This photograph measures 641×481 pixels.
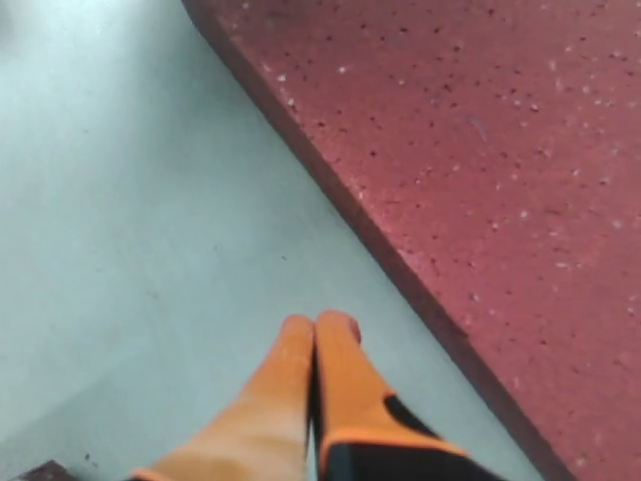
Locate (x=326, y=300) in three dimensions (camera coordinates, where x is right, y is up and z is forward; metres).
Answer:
(0.002, -0.028, 0.170)

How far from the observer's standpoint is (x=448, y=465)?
0.06m

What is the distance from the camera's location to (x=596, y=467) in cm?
11.7

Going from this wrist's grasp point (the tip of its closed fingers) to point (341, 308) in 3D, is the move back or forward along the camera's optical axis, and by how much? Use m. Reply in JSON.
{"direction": "forward", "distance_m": 0.050}

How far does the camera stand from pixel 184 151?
0.588 feet

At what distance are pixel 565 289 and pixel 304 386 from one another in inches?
3.00

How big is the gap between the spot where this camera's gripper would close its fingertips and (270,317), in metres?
0.05

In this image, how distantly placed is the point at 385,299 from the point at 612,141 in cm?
8.3

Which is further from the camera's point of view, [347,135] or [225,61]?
[225,61]

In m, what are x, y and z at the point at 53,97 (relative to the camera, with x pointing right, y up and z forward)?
(-0.099, 0.045, 0.185)

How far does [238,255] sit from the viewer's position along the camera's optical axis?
173mm

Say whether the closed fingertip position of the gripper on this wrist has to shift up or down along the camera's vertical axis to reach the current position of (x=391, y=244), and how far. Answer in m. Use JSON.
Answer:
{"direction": "up", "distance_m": 0.025}

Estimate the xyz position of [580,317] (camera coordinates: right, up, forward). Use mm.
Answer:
(64, -24, 123)

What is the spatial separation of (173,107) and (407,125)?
9.3 centimetres

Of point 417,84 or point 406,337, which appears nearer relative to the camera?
point 417,84

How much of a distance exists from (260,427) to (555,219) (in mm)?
94

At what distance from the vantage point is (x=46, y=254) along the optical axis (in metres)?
0.17

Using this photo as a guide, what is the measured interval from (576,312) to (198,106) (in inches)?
5.45

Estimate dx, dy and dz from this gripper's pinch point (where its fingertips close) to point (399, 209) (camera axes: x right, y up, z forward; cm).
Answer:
(2.1, 3.4, 0.9)

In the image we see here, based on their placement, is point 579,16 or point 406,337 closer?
point 579,16

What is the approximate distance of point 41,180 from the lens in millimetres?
179

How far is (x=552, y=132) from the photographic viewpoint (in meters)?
0.13

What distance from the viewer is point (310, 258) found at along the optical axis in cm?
17.3

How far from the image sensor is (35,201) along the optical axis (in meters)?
0.18

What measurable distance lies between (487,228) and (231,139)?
9.7 cm
